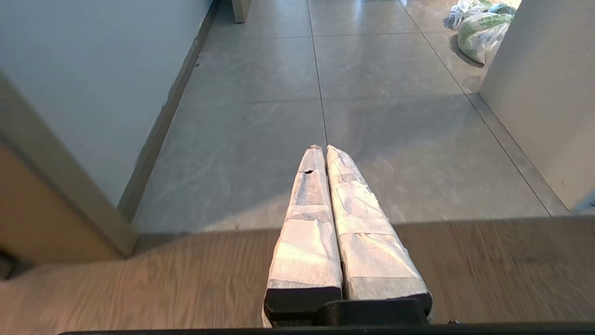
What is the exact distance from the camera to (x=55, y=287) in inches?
29.62

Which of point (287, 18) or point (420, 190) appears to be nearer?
point (420, 190)

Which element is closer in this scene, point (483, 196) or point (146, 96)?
point (483, 196)

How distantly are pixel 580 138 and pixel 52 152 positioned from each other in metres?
1.260

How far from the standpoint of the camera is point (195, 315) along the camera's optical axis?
0.703 m

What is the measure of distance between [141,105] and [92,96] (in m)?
0.239

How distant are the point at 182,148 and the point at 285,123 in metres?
0.387

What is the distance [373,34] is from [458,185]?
3.589ft

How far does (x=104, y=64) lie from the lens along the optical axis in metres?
0.800

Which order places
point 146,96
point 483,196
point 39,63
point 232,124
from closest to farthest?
point 39,63 < point 483,196 < point 146,96 < point 232,124

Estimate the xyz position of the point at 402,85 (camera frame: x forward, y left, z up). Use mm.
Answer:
(1318, -461, 377)

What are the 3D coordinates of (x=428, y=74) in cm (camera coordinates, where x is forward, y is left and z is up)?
(137.7, -60.3, 44.8)

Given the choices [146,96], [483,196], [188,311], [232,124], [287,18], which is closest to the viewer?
[188,311]

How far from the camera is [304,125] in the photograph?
1146 millimetres

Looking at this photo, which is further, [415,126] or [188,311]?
[415,126]

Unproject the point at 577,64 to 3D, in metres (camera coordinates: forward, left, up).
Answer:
(0.816, -0.763, 0.293)

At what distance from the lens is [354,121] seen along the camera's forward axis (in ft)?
3.794

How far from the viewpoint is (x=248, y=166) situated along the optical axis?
100.8 cm

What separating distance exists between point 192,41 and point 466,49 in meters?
1.347

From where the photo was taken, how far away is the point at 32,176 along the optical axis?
54.5cm

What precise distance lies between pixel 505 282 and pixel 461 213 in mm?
204

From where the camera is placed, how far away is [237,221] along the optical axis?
2.836 feet

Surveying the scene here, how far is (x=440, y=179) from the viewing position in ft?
3.133
